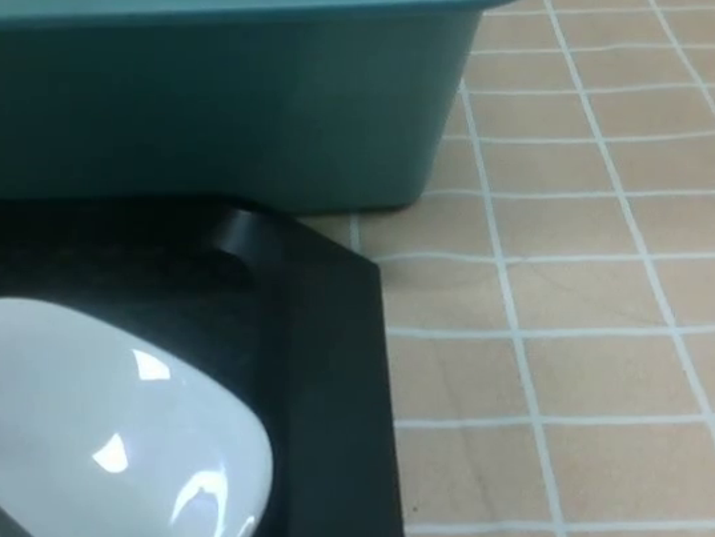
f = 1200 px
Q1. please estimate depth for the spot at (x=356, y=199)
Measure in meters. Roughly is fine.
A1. 0.44 m

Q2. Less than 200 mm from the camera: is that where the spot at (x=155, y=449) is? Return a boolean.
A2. false

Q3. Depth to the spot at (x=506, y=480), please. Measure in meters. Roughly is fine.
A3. 0.33 m

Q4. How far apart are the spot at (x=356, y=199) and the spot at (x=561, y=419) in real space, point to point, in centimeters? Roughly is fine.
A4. 13 cm

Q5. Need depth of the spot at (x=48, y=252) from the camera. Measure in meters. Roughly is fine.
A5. 0.41 m

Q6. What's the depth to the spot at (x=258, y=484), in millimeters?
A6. 275 mm

